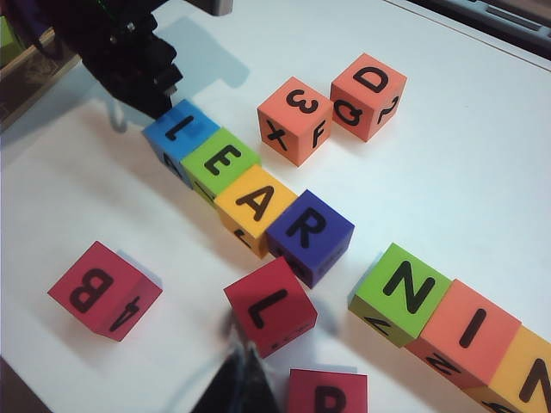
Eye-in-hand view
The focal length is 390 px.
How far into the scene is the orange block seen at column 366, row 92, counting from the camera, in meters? Depth: 0.362 metres.
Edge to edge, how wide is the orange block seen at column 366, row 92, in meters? Something like 0.069 metres.
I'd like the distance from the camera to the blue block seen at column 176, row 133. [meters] Looks like 0.349 metres.
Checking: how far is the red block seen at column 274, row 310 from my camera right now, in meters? About 0.278 metres from the camera.
